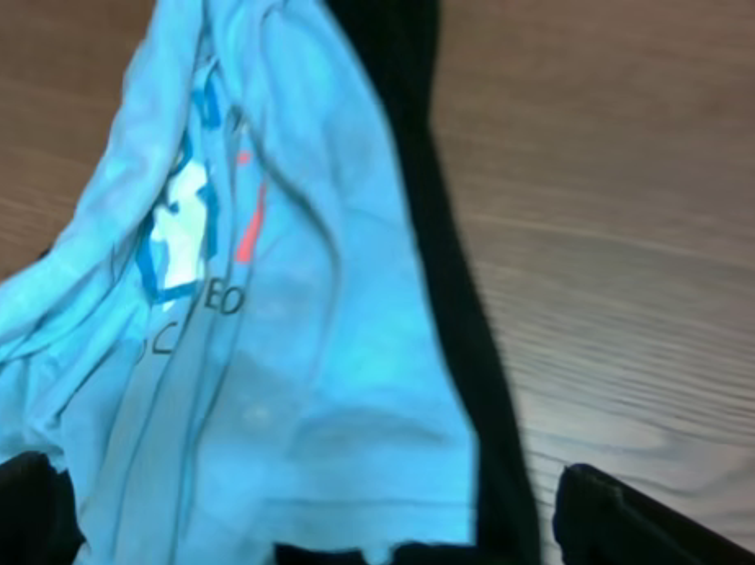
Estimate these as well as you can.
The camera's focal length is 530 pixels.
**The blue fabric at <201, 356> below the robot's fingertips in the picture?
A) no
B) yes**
A

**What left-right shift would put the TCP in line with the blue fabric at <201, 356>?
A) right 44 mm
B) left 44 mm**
B

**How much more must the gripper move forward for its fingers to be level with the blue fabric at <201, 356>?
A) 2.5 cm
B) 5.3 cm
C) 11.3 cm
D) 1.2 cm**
C

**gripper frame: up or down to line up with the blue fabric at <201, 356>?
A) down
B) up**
A

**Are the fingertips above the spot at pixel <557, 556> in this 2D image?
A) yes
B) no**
A

